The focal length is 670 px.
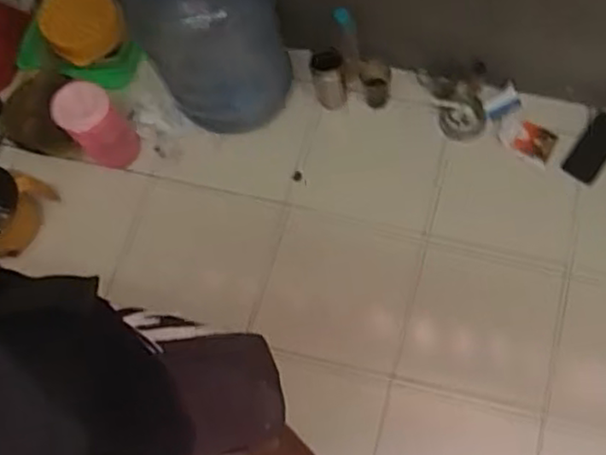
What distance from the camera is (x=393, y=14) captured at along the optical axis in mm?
1296

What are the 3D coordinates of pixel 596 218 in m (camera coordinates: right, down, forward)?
(0.600, -0.018, 1.312)

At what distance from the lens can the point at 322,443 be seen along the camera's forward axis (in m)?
1.271

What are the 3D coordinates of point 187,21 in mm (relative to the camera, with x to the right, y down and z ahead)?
(-200, -365, 1249)

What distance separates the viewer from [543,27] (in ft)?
3.929

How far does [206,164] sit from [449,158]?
52.3cm

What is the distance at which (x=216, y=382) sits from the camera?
2.178ft

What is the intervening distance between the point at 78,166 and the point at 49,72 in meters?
0.213

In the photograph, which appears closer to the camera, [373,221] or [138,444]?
[138,444]

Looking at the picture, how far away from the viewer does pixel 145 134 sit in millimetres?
1504

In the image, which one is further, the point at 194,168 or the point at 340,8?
the point at 194,168

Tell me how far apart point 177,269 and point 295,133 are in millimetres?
382

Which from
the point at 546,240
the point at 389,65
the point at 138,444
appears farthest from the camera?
the point at 389,65

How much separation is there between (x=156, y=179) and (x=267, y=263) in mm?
309

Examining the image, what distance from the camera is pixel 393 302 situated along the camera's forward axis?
132.2cm

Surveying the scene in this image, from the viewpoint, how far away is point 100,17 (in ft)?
4.889

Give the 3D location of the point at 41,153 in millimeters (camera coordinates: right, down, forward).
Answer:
(-540, -155, 1513)

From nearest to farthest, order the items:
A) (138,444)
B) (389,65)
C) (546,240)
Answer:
1. (138,444)
2. (546,240)
3. (389,65)

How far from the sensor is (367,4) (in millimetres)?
1299

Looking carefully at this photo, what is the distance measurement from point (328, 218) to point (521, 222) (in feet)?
1.303

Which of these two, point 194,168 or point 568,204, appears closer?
point 568,204

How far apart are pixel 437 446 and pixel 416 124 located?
66.5 centimetres

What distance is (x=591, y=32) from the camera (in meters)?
1.164
